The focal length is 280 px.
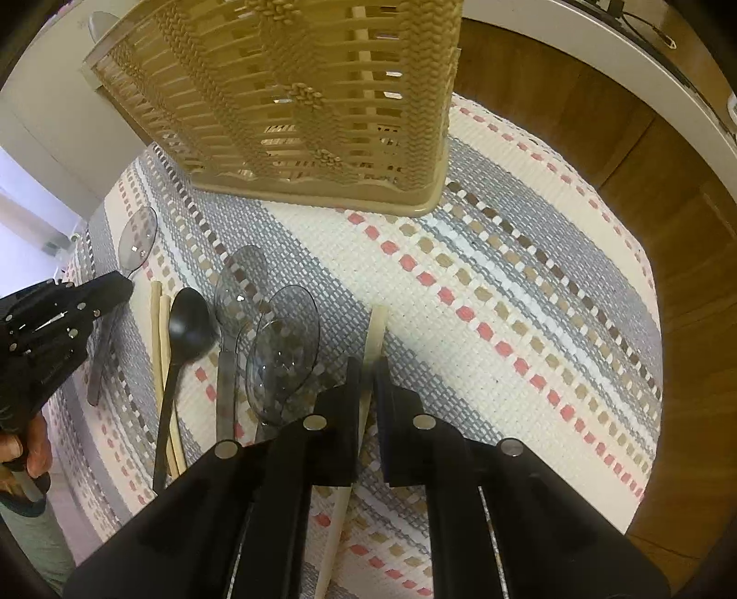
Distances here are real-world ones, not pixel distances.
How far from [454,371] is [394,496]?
0.222ft

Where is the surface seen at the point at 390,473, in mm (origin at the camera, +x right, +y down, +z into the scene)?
(6, 47, 67)

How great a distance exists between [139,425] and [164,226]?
147 mm

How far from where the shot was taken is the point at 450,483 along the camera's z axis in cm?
5.6

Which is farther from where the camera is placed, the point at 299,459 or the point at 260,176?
the point at 260,176

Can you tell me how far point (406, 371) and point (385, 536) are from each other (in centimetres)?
8.9

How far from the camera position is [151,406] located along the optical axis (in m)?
0.135

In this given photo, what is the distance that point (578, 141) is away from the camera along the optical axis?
226 mm

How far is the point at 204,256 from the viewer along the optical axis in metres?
0.158

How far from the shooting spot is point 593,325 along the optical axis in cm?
12.0

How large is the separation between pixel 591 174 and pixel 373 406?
0.385m

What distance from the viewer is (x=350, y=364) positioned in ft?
0.381

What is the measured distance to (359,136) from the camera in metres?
0.103

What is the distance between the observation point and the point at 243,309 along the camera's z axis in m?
0.145

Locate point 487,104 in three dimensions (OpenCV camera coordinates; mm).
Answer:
(135, -220, 244)

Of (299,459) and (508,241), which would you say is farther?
(508,241)

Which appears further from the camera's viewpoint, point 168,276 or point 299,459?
point 168,276
